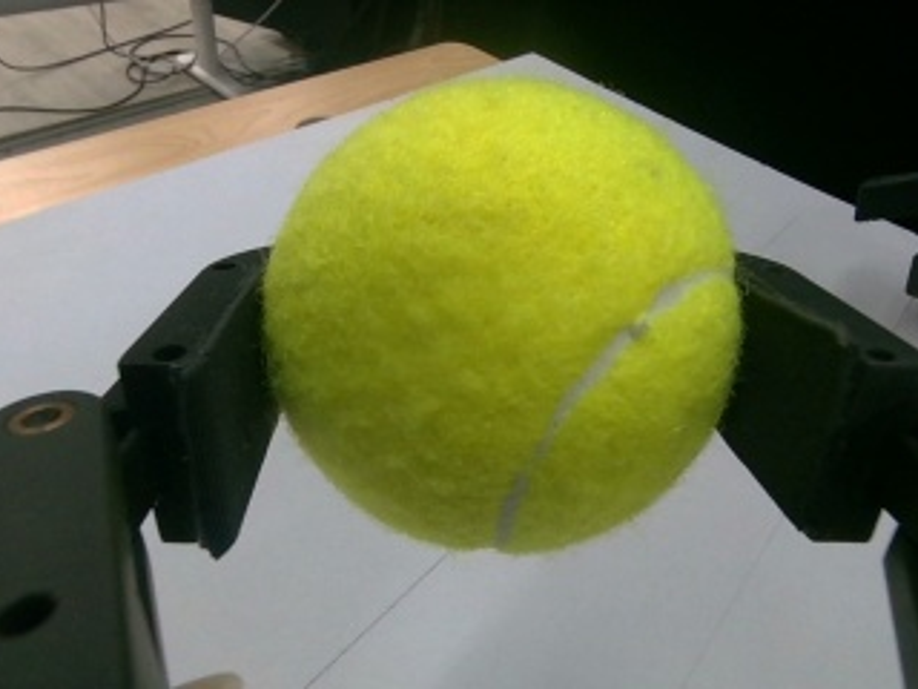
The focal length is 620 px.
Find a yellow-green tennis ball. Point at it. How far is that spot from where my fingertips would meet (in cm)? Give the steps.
Where the fingertips would meet: at (477, 317), depth: about 10.8 cm
Yellow-green tennis ball: at (503, 320), depth: about 5.8 cm
Ahead = object depth - fingertip depth = 5.8 - 10.8 = -5.0 cm
Right of the fingertips: about 0.0 cm
Down from the fingertips: about 0.2 cm
Straight-line distance = sqrt(ahead^2 + right^2 + down^2) = sqrt((-5.0)^2 + 0.0^2 + 0.2^2) = 5.0 cm
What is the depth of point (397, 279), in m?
0.06
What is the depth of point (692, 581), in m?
0.25
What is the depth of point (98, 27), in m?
2.11
